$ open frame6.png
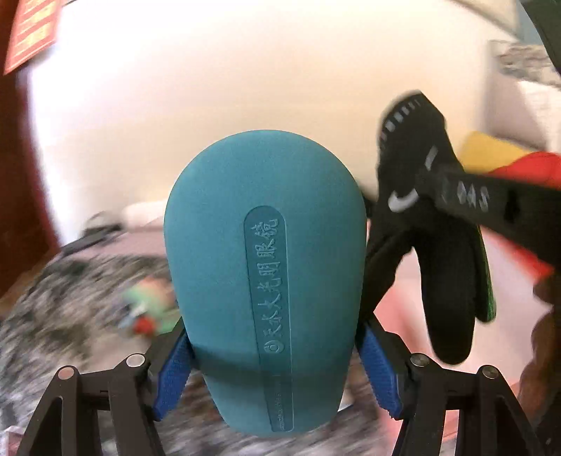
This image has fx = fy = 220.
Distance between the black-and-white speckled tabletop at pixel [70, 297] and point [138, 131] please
Straight line: 49.5 cm.
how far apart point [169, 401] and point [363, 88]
About 78.0 cm, straight-line.
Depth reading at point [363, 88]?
60.9 cm.
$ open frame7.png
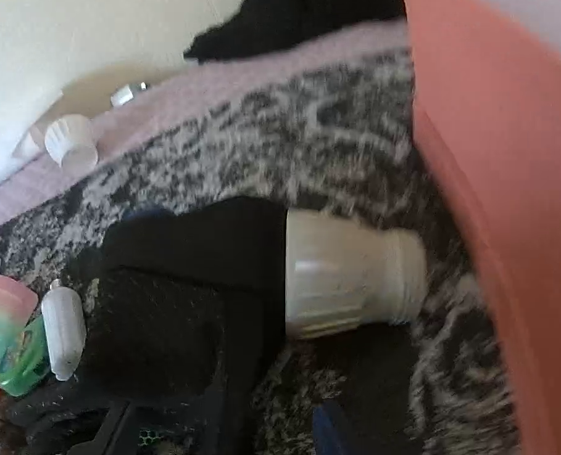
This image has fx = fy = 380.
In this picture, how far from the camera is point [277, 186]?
Point [277, 186] sits about 25.5 cm away.
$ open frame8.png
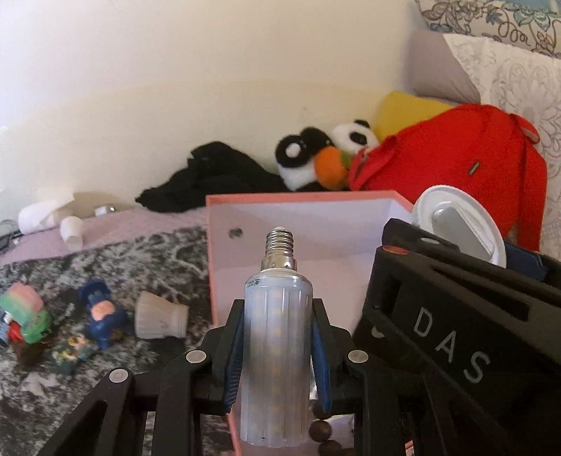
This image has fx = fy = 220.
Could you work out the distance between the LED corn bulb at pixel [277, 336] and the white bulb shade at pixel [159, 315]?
Roughly 22.5 cm.
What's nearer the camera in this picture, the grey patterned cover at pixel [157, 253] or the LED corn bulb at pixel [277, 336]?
The LED corn bulb.
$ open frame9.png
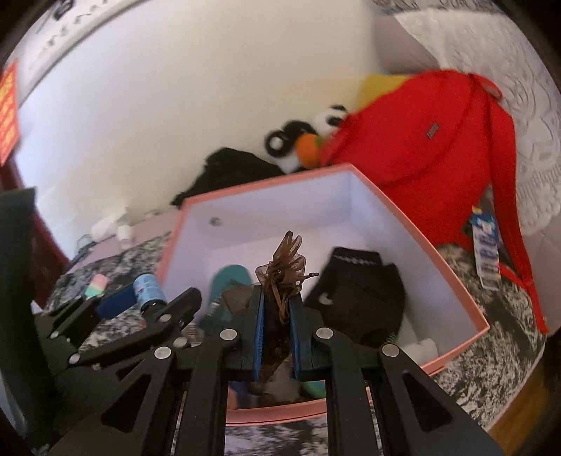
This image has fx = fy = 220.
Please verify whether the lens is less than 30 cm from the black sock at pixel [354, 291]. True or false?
True
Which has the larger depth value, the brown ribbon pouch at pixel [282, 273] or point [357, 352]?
My answer is the brown ribbon pouch at pixel [282, 273].
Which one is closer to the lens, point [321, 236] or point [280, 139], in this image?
Point [321, 236] is closer.
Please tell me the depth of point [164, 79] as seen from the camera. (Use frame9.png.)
It's 47.1 cm away.
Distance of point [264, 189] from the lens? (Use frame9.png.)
36.2 cm, roughly.
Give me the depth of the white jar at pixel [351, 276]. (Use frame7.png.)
It's about 15.3 cm away.
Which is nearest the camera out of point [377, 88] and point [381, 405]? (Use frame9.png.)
It looks like point [381, 405] is nearer.
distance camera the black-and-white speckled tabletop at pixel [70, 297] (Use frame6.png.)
Roughly 38.2 cm.
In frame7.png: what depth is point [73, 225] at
Maybe 30.9 cm.
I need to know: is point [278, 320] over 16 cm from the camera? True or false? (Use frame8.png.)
False
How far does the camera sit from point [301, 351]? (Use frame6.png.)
Around 8.3 cm.
